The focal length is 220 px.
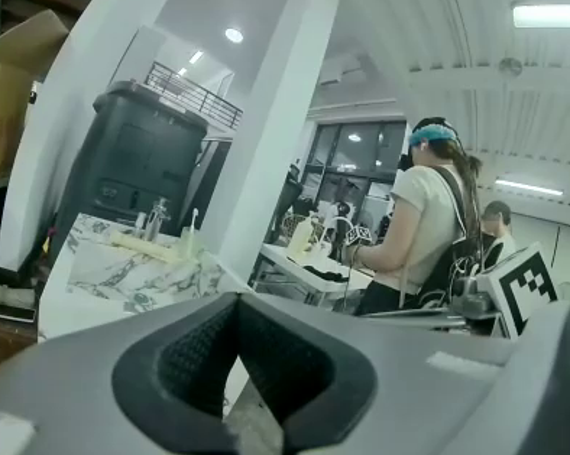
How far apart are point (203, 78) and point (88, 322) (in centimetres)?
632.1

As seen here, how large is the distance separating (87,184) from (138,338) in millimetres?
951

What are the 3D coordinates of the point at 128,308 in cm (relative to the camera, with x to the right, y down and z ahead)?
(-22.4, 13.0, 26.7)

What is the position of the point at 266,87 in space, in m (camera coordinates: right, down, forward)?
(-0.060, -0.641, 0.877)

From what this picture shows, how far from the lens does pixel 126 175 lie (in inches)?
28.97

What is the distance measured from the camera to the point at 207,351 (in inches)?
3.30

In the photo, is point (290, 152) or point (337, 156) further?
point (337, 156)

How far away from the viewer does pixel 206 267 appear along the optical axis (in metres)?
0.688

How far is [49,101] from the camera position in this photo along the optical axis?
397 mm

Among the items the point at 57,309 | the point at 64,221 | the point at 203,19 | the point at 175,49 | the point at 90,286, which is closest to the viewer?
the point at 57,309

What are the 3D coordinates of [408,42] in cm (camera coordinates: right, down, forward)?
(123.4, -159.5, 151.0)

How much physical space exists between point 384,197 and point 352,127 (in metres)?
2.287

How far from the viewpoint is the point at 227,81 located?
4.915 m

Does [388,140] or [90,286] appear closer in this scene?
[90,286]

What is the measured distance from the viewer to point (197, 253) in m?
0.698

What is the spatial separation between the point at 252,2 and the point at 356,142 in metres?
4.615

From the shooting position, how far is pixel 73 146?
83.3 cm

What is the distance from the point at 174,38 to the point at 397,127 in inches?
257.80

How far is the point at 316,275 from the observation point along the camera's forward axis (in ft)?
3.624

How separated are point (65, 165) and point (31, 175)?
0.554 metres

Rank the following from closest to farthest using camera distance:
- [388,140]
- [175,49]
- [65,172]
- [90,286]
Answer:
[90,286] → [65,172] → [175,49] → [388,140]

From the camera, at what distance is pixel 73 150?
2.855ft

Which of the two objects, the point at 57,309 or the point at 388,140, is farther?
the point at 388,140
